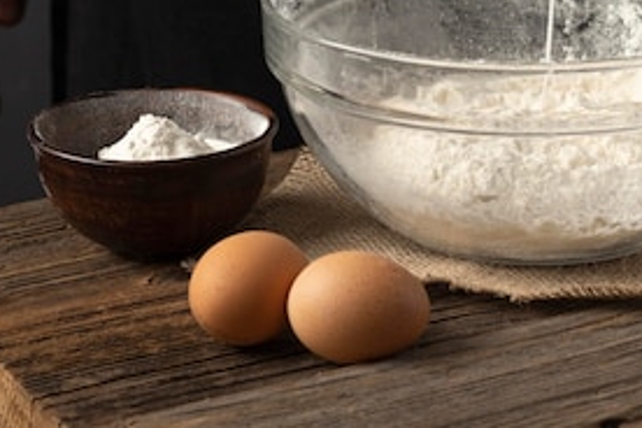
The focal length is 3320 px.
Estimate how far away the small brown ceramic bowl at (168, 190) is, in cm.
150.7
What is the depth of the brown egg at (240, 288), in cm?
143.6
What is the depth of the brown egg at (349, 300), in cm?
142.1
